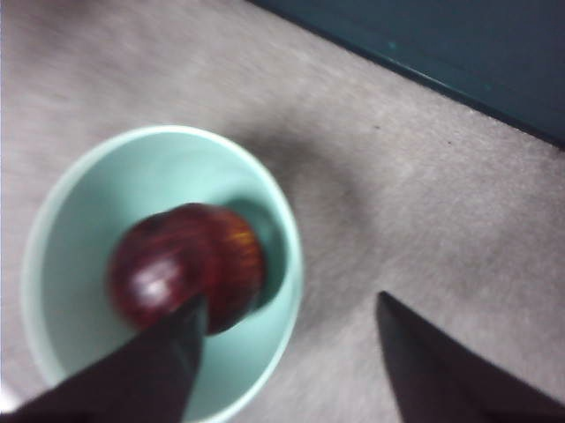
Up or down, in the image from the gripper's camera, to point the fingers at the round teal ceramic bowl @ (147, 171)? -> Up
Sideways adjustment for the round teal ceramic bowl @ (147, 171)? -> Left by 2.7in
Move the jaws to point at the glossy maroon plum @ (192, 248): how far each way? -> Left by 1.5in, then up by 0.1in
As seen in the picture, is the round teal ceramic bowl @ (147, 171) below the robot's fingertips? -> No
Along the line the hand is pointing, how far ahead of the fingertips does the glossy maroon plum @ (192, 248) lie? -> 1.3in
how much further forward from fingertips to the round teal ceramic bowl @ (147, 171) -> 3.2in
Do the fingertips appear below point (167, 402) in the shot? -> No
